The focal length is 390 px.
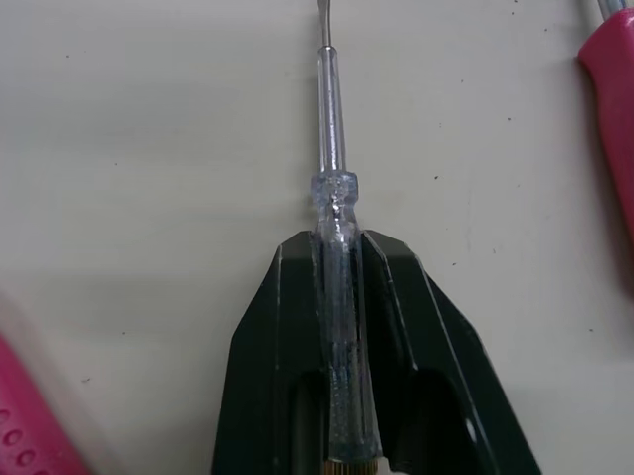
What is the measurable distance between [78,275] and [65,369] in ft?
0.077

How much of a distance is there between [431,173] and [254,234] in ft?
0.179

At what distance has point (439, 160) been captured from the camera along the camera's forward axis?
116mm

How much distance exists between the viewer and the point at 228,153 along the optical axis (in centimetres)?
11.2

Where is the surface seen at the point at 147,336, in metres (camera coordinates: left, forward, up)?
(0.042, 0.097, -0.025)

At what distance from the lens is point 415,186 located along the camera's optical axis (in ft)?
0.370

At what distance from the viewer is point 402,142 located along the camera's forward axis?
0.382 ft

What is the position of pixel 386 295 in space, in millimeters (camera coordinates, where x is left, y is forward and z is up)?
(-12, 70, -10)

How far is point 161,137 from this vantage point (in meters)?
0.113

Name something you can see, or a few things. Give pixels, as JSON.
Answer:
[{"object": "small clear-handled screwdriver", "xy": [330, 198]}]

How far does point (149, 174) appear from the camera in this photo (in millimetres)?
110

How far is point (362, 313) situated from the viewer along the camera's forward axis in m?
0.084

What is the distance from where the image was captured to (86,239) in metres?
0.104

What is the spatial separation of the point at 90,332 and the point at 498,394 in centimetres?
9.3
